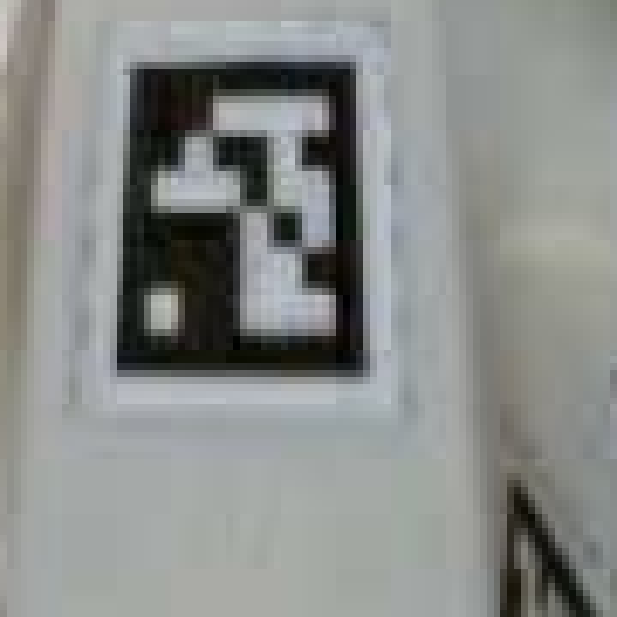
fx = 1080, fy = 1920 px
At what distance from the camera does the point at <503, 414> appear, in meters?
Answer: Approximately 0.124 m
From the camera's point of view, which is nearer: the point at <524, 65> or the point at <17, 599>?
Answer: The point at <17, 599>
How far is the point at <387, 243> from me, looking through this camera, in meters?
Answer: Approximately 0.090 m
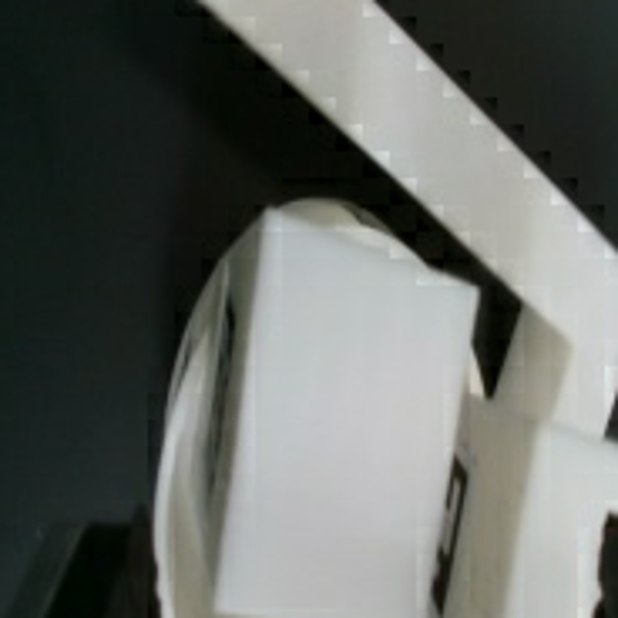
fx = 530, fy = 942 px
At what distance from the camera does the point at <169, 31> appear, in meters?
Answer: Approximately 0.159 m
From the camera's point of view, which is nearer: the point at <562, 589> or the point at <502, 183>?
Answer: The point at <562, 589>
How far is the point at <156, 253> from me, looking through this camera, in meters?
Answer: Approximately 0.168 m
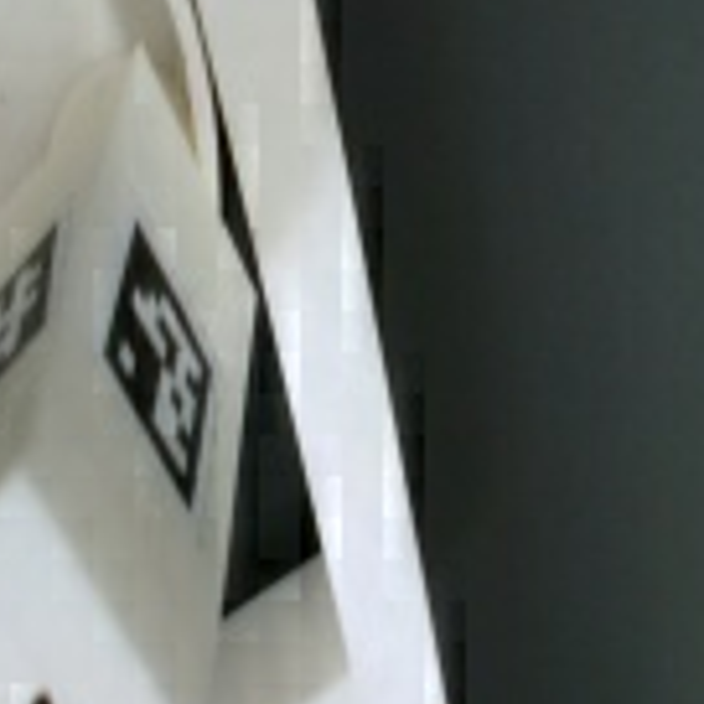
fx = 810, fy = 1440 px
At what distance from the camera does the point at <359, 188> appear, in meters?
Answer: Approximately 0.194 m
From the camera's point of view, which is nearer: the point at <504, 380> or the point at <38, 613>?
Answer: The point at <38, 613>
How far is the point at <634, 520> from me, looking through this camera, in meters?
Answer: Approximately 0.238 m
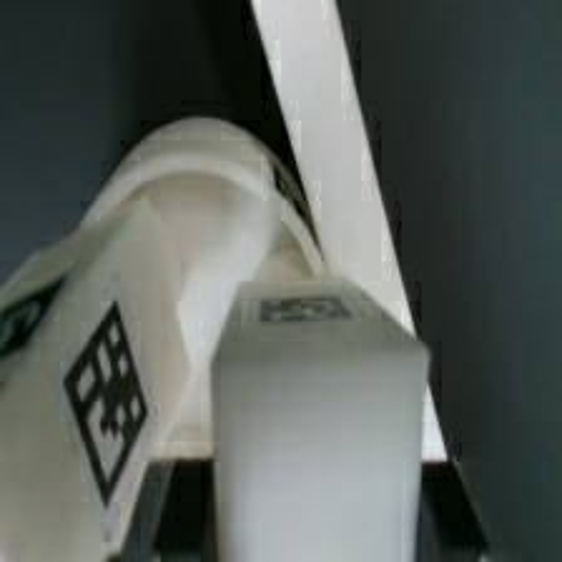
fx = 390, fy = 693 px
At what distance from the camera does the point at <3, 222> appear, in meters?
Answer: Approximately 0.145 m
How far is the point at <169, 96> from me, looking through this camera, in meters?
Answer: Approximately 0.140 m
